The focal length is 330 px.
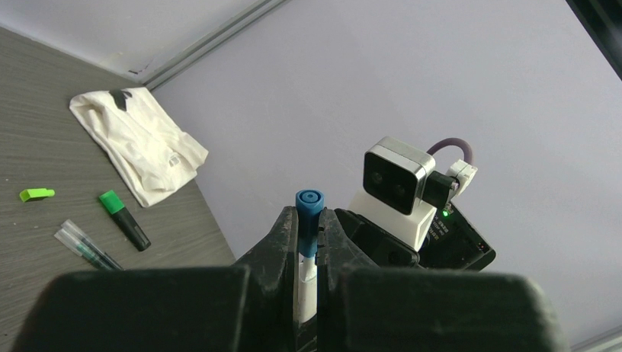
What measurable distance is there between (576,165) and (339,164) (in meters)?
0.51

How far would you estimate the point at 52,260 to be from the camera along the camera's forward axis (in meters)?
0.38

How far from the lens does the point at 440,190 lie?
210mm

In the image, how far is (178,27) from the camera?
2.408 ft

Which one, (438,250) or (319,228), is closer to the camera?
(319,228)

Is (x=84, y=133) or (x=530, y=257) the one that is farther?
(x=530, y=257)

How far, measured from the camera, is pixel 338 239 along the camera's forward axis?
10.3 centimetres

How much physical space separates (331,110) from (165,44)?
0.42 m

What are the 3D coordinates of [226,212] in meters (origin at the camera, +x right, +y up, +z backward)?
(-0.207, -0.091, -0.813)

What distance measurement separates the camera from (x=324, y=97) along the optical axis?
78.3cm

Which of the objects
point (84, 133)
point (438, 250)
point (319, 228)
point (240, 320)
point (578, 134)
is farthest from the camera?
point (578, 134)

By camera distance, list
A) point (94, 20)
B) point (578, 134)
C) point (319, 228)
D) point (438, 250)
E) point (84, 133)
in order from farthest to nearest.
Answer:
point (578, 134) > point (94, 20) > point (84, 133) > point (438, 250) > point (319, 228)

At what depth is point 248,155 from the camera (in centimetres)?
81.0

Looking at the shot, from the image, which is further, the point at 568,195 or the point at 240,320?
the point at 568,195

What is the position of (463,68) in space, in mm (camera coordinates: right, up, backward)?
(341, 239, -732)

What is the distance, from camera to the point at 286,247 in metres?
0.10

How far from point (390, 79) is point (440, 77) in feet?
0.36

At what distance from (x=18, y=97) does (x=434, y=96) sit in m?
0.75

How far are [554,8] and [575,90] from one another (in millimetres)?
184

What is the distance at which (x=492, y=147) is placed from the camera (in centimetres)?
72.0

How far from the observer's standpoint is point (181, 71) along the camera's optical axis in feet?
2.76

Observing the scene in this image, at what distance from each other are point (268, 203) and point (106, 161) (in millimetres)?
359

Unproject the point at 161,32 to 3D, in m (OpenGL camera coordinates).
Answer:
(-0.329, 0.317, -0.723)
